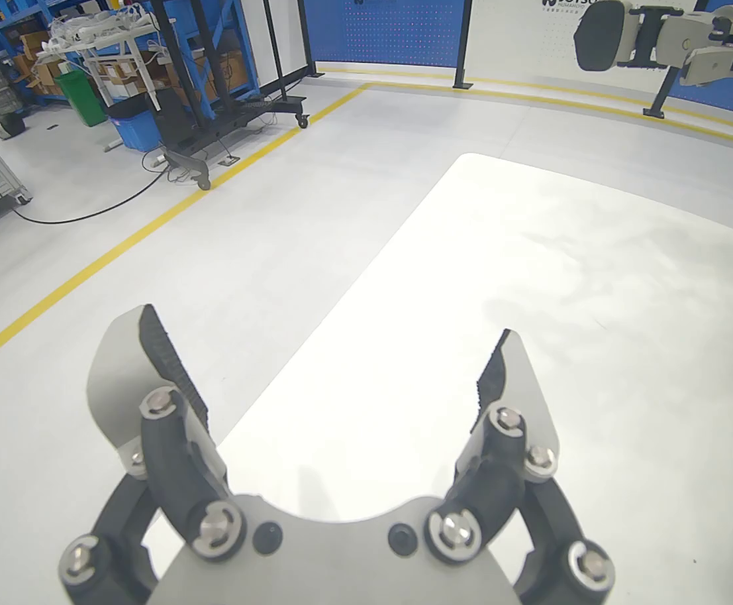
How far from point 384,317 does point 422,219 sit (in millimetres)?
215

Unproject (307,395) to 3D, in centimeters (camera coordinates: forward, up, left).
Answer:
(32.8, -9.9, 6.2)

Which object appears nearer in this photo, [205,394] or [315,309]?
[205,394]

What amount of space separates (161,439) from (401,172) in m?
2.002

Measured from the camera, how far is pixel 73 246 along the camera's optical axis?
5.069 feet

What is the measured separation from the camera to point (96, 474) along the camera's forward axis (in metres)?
0.818

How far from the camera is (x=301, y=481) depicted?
271 mm

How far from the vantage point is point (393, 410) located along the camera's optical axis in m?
0.320

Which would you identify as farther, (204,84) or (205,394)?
(204,84)

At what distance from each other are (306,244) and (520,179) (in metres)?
1.041

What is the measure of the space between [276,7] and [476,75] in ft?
6.241

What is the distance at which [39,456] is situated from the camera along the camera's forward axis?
0.840 meters

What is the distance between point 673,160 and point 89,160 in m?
4.065

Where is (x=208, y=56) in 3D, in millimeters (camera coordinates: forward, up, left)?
(1956, 1603, 1018)

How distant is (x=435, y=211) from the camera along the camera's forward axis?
54.7 centimetres

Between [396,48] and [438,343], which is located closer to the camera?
[438,343]

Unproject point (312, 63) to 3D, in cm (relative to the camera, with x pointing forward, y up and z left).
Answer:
(332.3, 253.5, 56.3)

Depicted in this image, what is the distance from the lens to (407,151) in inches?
81.74

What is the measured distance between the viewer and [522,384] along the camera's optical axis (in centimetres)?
10.1

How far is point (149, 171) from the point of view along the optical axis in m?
2.092

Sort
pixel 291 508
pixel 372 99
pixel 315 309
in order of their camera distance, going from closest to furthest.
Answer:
pixel 291 508, pixel 315 309, pixel 372 99

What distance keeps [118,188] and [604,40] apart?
2.560 metres

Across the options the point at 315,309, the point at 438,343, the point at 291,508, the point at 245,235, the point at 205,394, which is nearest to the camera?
the point at 291,508
